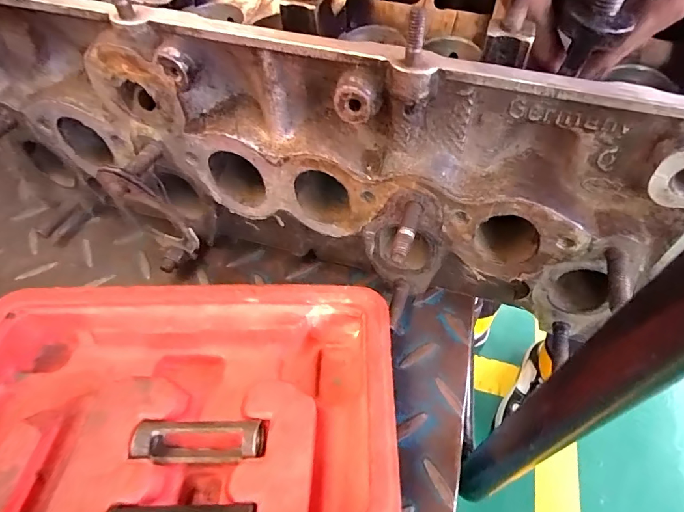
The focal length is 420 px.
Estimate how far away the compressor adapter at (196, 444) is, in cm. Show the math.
Edge pixels: (130, 441), (265, 441)
Actual size ≈ 5.5 cm
Size in the image = 265 - 130 = 135 px
Depth = focal length · actual size / size in the image = 420 · 5.5 / 135 = 17.1 cm
